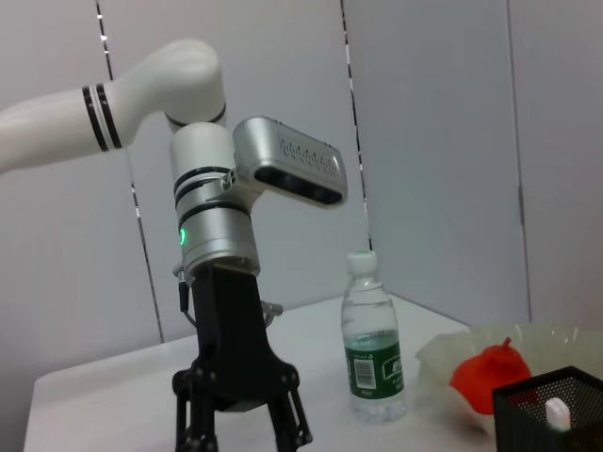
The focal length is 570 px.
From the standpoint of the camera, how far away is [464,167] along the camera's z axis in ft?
2.56

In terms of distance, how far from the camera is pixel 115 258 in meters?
0.92

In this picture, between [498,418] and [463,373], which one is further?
[463,373]

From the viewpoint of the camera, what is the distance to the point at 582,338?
63.0cm

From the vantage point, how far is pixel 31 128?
49.8cm

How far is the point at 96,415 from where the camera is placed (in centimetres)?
72.3

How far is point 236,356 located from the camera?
399 mm

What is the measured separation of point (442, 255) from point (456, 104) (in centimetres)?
23.2

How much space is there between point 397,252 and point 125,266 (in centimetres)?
45.8

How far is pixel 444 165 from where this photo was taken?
2.705 feet

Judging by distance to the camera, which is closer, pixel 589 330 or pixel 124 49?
pixel 589 330

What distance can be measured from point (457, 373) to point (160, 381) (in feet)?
1.39

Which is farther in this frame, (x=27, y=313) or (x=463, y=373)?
(x=27, y=313)

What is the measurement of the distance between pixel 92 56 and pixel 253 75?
0.831 ft

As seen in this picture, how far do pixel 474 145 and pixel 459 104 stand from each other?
61 millimetres

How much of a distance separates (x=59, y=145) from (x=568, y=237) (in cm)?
53.1

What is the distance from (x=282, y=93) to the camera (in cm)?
99.0

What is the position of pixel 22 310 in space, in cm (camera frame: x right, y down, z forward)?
(-43.4, 12.6, 87.6)

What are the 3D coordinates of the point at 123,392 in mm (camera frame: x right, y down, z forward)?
(-250, 224, 782)

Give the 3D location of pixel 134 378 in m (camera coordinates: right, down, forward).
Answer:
(-0.250, 0.217, 0.827)

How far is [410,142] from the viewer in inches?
35.25

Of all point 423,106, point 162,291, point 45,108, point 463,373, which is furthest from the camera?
point 162,291

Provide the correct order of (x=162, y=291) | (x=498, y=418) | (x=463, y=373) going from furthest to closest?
(x=162, y=291)
(x=463, y=373)
(x=498, y=418)
